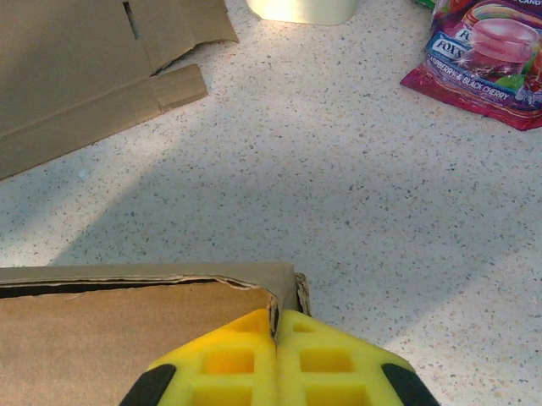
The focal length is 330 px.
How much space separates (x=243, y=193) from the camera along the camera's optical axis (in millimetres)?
293

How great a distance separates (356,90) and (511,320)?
8.99 inches

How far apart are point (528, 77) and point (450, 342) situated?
222 mm

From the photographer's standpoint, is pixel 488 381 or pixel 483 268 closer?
pixel 488 381

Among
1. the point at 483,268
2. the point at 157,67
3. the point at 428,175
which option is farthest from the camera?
the point at 157,67

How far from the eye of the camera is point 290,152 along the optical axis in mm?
302

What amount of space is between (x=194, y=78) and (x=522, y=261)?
333mm

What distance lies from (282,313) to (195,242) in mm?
207

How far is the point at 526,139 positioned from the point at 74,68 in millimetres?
445

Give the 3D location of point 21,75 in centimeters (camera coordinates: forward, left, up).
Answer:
(35.5, 27.1, 14.2)

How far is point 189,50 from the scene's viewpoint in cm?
33.0

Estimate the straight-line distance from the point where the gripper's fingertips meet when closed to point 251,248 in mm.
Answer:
184

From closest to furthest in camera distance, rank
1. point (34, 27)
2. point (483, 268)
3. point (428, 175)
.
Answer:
1. point (483, 268)
2. point (428, 175)
3. point (34, 27)

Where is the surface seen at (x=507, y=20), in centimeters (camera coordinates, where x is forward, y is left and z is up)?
(26.2, -18.8, 14.8)

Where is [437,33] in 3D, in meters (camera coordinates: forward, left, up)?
(0.286, -0.144, 0.151)

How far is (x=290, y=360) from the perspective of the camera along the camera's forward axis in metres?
0.065

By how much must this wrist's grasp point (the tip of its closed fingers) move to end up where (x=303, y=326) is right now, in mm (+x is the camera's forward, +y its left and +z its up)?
(-12, -6, 5)

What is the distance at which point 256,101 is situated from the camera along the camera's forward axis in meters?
0.324

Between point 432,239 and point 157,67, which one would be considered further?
point 157,67

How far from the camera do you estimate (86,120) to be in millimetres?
332

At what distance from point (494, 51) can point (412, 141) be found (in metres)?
0.092

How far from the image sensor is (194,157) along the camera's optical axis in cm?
31.0

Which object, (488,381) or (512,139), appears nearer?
(488,381)

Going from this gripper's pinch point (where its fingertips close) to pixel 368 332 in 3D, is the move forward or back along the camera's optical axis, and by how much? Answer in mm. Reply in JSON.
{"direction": "forward", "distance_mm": 153}

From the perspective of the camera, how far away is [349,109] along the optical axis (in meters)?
0.310

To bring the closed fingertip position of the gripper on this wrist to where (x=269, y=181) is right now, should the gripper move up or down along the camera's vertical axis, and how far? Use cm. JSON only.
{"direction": "up", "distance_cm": 5.7}

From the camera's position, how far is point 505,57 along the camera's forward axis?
0.263 meters
